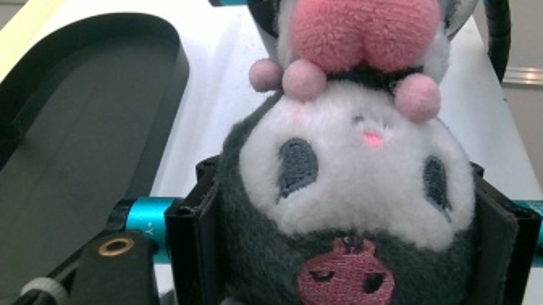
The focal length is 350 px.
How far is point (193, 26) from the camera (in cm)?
40.1
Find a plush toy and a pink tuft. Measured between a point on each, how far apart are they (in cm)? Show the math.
Plush toy: at (349, 236), depth ≈ 5.8 cm
Pink tuft: at (417, 96), depth ≈ 6.1 cm
Offset in the image plane ≈ 2.7 cm
Depth offset = 6.1 - 5.8 = 0.3 cm
Total distance = √(offset in the image plane² + depth offset²) = √(2.7² + 0.3²) = 2.7 cm
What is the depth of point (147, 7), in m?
0.431
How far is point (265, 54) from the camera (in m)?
0.366
